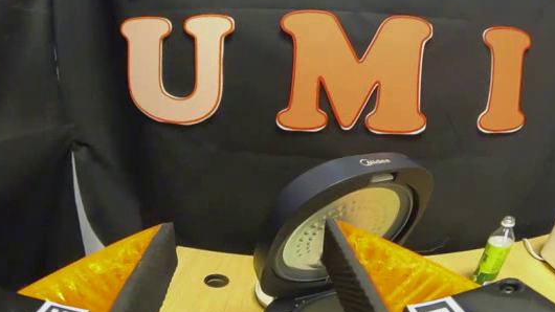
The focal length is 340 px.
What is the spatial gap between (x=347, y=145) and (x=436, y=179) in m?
0.268

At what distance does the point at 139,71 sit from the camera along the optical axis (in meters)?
0.817

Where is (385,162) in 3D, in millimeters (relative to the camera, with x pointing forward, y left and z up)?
(354, -118, -12)

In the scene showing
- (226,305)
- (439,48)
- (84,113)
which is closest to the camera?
(226,305)

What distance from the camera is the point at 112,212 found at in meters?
1.018

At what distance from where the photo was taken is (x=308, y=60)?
2.461ft

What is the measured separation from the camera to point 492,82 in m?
0.729

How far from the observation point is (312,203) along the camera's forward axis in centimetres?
33.2

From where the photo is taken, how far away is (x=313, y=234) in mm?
396

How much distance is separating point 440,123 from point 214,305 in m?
0.707

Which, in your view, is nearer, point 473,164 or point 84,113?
point 473,164

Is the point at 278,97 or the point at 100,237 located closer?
the point at 278,97

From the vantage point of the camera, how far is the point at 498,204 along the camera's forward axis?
32.08 inches

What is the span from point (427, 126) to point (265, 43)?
464mm

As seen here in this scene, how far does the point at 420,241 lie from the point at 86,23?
120.2 cm

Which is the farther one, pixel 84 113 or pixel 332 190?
pixel 84 113

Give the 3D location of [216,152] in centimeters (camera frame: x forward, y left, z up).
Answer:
(86.4, 15.9, 0.9)

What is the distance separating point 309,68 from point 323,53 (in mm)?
51

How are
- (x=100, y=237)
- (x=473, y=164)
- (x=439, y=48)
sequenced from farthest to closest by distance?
(x=100, y=237), (x=473, y=164), (x=439, y=48)

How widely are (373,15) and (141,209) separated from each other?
960 millimetres

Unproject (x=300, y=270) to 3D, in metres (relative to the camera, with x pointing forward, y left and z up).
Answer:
(0.438, -0.033, -0.181)

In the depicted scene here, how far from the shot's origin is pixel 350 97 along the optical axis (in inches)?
30.22

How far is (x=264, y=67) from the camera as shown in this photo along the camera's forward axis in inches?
30.20
